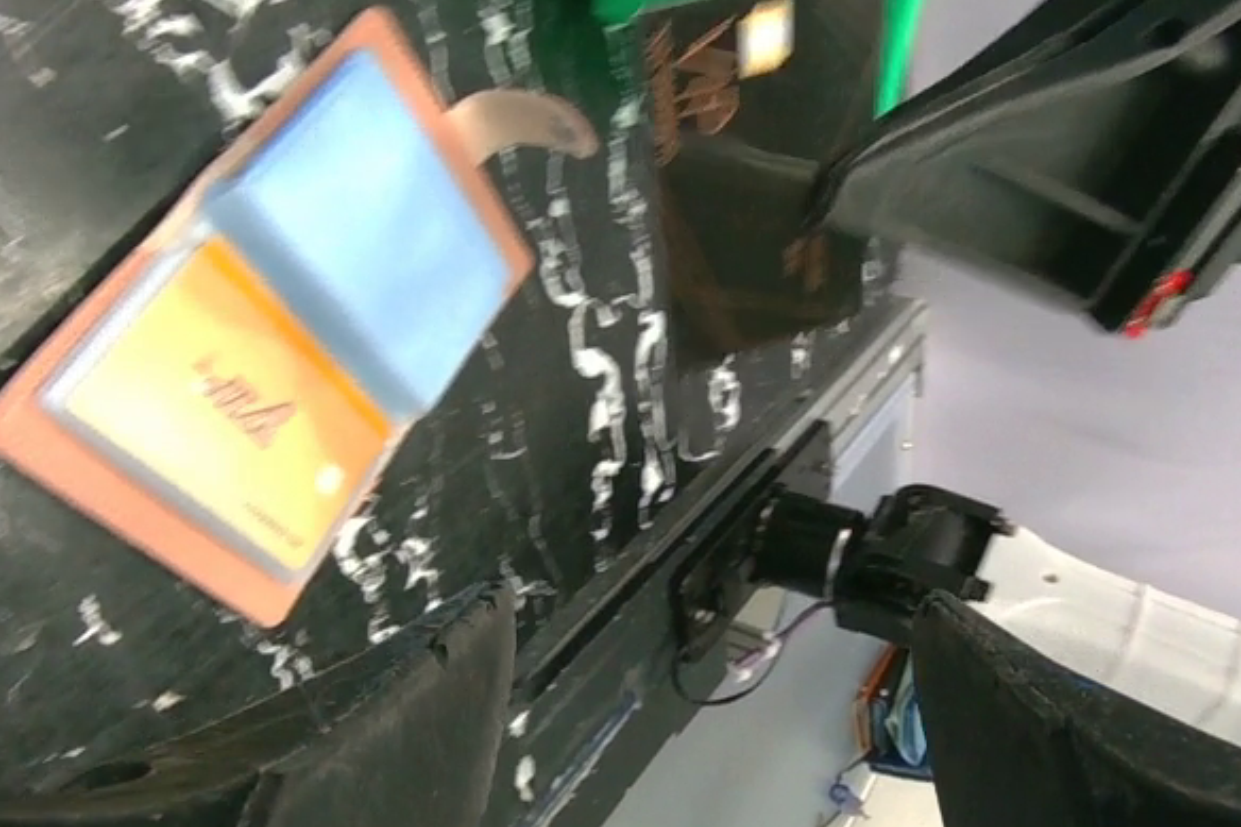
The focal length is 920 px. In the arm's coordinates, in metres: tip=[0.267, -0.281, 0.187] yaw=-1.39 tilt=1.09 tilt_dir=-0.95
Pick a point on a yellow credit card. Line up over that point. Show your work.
Yellow credit card: pixel (211, 398)
Where the gripper would land: (124, 402)
Error right in the image ≈ 0.021 m
Error up in the image ≈ -0.006 m
Image right, in the arm's axes = (cos(yaw), sin(yaw)) = (cos(-1.39), sin(-1.39)) = (0.180, -0.984)
Image up, in the arm's axes = (-sin(yaw), cos(yaw)) = (0.984, 0.180)
Move = error right × image right + error up × image up = 0.021 × (0.180, -0.984) + (-0.006) × (0.984, 0.180) = (-0.002, -0.022) m
Goal = tip + move = (0.267, -0.281) + (-0.002, -0.022) = (0.265, -0.303) m
Length of the move = √((-0.002)² + (-0.022)²) = 0.022 m
Lined up to begin with (within 0.02 m)? 0.022 ≥ 0.02, so no
